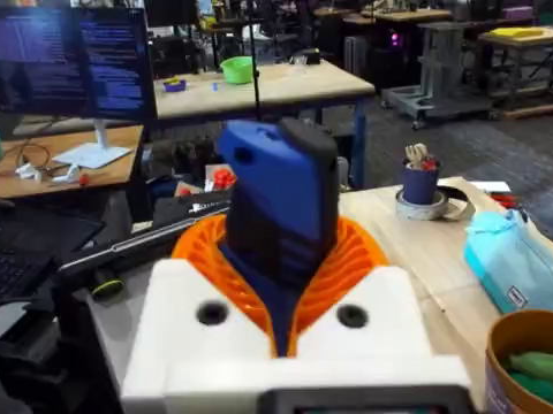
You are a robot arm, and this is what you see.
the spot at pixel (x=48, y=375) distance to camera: 0.35m.
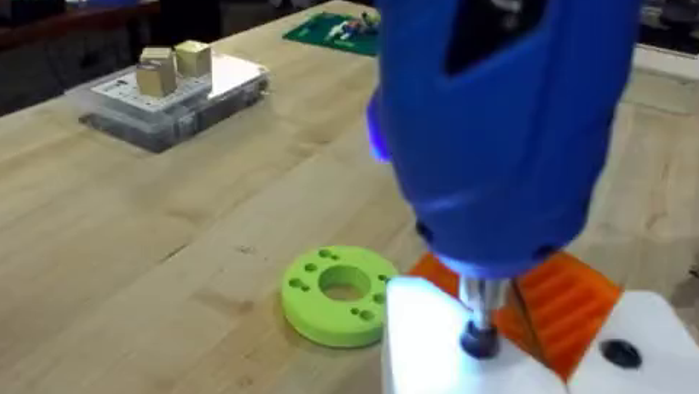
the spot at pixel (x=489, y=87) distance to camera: 0.11m.
